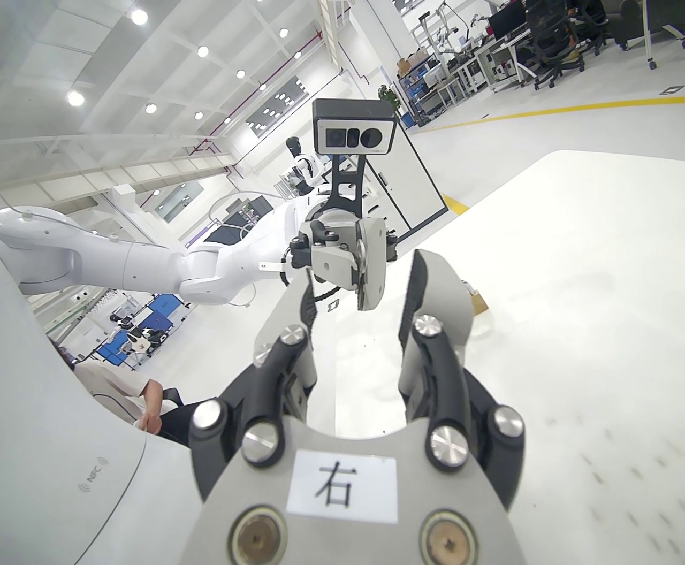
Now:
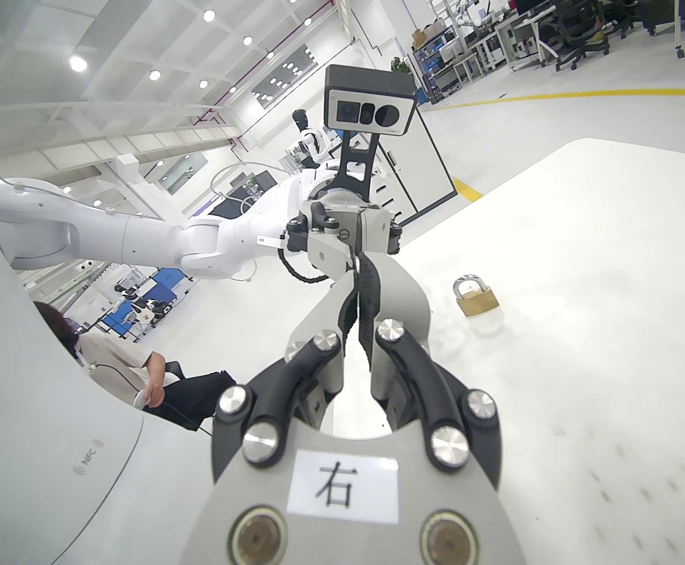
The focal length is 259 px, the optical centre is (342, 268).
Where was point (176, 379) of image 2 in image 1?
[174, 406]
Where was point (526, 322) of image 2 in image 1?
[514, 321]
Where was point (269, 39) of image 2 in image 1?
[262, 72]
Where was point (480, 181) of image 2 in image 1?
[469, 196]
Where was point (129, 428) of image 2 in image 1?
[133, 447]
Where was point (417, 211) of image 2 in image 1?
[410, 228]
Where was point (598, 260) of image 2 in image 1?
[576, 260]
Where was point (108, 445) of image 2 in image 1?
[113, 464]
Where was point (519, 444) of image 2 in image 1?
hidden
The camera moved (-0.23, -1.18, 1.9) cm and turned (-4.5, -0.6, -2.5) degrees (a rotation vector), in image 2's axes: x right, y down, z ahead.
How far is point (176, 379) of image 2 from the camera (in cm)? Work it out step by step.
In image 1: (174, 406)
Lens distortion: too large to triangulate
Estimated depth ≈ 128.8 cm
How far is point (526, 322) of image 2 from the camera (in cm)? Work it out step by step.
In image 1: (514, 321)
Lens distortion: small
Corrected for the turn = (514, 321) rotated by (4.5, 0.6, 2.5) degrees = (513, 308)
Disparity in y = 308 - 322 = -14 px
Pixels from centre = 308 - 268 = 40 px
Depth = (focal length * move down - pixels from centre * move ahead) / disparity = (259 * (-1.18) - 40 * 1.9) / (-14) = (-305.62 - 76) / (-14) = -381.62 / (-14) = 27.3 cm
